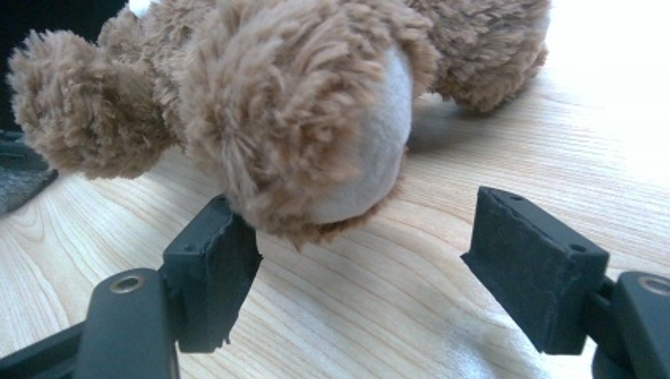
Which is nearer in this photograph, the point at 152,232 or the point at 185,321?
the point at 185,321

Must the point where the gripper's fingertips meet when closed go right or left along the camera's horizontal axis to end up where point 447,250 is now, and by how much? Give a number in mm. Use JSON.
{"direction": "right", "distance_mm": 40}

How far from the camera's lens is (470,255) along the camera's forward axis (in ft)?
0.350

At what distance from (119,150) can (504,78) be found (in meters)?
0.178

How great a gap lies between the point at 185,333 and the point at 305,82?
5.5cm

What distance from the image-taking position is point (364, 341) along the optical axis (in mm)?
131

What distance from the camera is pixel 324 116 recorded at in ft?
0.200

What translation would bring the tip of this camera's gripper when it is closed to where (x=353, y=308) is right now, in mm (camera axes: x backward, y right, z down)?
(-30, -1, 43)

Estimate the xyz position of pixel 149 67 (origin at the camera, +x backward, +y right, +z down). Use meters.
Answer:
(-0.164, -0.089, -0.059)

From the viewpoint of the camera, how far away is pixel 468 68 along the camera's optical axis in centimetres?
15.0

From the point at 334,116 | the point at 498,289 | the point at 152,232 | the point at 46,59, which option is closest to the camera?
the point at 334,116

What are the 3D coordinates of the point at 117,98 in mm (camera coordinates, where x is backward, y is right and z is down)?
(-151, -96, -40)

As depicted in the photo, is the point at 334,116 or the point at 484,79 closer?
the point at 334,116

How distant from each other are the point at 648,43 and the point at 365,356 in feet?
0.759

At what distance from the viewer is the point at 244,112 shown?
2.56 inches

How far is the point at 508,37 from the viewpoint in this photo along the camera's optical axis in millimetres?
143

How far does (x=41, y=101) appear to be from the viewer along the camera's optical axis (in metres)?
0.136

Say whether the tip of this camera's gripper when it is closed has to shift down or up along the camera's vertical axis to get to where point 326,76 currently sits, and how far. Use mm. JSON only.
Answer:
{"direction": "up", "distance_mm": 27}

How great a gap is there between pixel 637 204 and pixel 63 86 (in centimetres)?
22.9

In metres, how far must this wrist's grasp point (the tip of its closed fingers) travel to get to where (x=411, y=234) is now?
0.055

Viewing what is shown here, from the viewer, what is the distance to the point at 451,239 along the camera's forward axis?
14.9 centimetres

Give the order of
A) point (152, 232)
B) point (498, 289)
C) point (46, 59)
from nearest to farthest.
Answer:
point (498, 289)
point (46, 59)
point (152, 232)

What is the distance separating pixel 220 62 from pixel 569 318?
87mm

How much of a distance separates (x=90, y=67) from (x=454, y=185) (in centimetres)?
17.0

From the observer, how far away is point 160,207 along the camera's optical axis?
0.251 meters

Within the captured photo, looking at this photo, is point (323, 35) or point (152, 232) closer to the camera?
point (323, 35)

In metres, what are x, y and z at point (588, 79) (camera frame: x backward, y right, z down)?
(-0.190, 0.142, -0.061)
